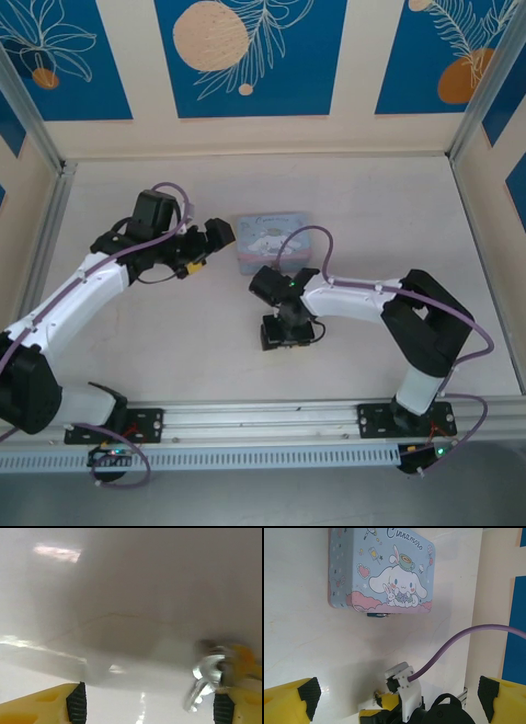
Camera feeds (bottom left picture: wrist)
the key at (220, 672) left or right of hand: right
